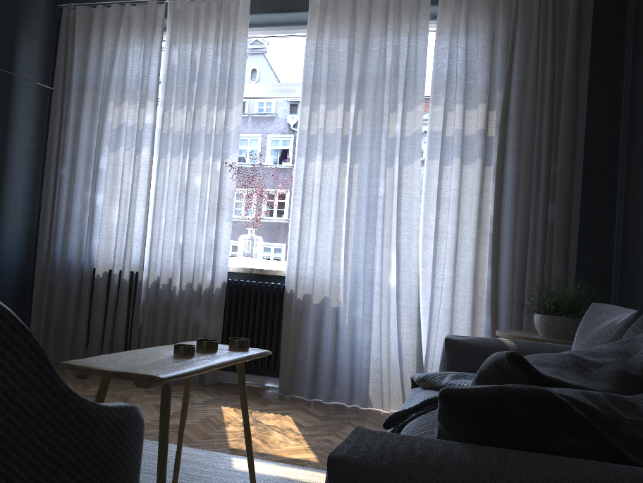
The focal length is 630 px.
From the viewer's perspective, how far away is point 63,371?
4.38 m

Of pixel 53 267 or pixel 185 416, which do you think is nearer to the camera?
pixel 185 416

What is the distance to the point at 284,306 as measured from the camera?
4.26 metres

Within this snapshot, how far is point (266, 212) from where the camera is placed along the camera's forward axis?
4.75m

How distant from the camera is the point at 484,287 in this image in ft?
12.7

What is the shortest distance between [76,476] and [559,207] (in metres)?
3.42

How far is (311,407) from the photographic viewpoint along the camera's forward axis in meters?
3.87

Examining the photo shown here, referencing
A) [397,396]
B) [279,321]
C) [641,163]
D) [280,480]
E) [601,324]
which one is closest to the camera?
[601,324]

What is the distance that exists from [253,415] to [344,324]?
2.88ft

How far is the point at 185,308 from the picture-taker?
4422 millimetres

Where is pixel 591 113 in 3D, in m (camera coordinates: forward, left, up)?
(3.98, -1.70, 0.81)

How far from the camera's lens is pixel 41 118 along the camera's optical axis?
16.5 ft

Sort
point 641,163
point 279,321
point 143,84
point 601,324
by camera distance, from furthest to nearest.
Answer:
point 143,84 > point 279,321 > point 641,163 > point 601,324

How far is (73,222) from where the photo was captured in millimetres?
4786

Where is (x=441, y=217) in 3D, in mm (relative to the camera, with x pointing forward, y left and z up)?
(3964, -758, 149)

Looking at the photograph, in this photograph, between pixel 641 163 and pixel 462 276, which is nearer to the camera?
pixel 641 163

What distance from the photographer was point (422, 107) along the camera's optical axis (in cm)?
411

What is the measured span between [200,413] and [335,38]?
258 cm

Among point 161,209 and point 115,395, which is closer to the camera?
point 115,395

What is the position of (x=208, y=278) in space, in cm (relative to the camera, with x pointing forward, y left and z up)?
(439, 80, -26)

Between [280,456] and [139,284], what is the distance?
2183 mm

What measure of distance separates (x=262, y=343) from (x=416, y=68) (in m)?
2.10

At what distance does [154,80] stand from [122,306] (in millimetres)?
1702
